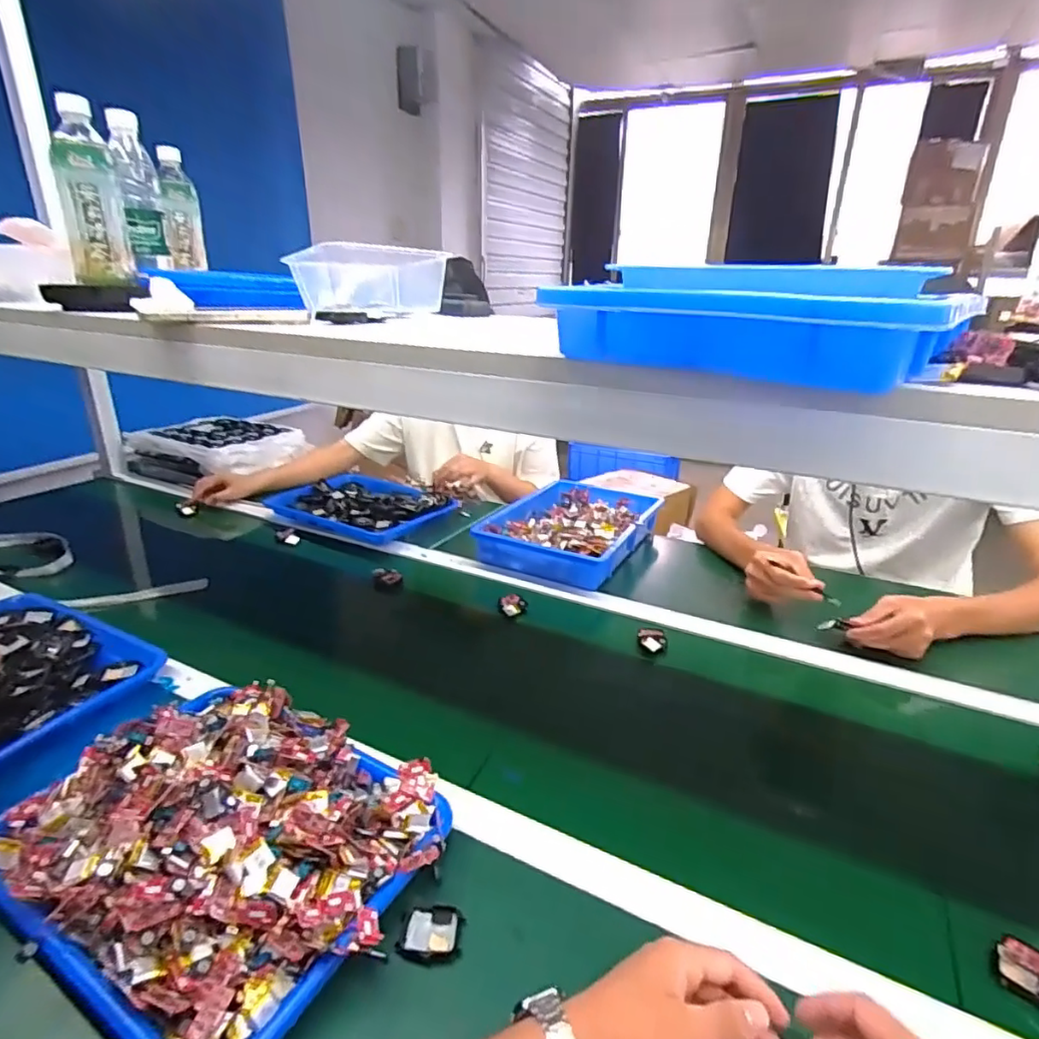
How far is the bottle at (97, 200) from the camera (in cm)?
69.7
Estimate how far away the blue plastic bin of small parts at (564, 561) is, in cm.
114.2
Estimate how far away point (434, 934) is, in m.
0.46
